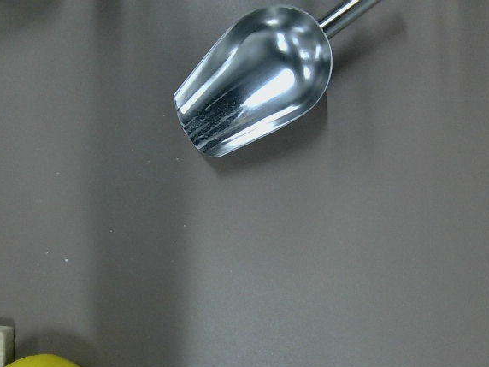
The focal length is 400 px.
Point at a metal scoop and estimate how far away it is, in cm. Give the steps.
Pixel: (256, 81)
Opposite edges: (240, 20), (315, 105)
Apparent size = √((315 − 240)² + (105 − 20)²) = 113 px
Real size ≈ 9.6 cm
Distance = focal length × real size ÷ apparent size = 400 × 9.6 ÷ 113 = 34.0 cm
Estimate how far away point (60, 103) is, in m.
0.376
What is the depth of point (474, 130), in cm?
36.5
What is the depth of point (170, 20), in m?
0.372
